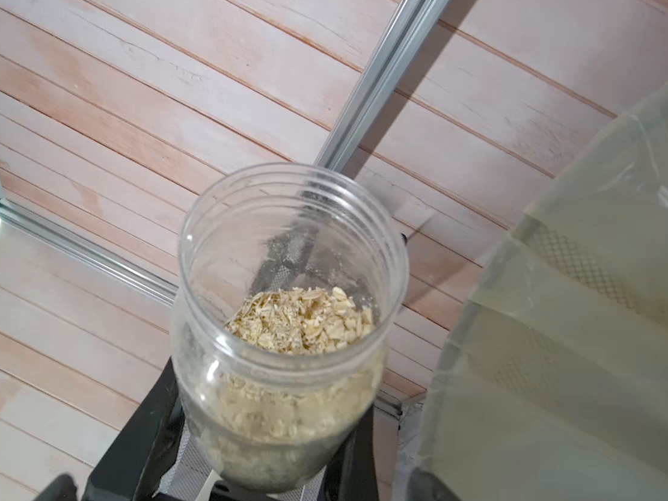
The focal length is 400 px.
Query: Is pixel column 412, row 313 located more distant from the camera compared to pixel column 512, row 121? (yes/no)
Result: yes
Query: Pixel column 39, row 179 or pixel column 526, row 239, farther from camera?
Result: pixel column 39, row 179
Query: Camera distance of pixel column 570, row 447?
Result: ~23.6 cm
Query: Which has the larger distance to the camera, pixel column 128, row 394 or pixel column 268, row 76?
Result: pixel column 128, row 394
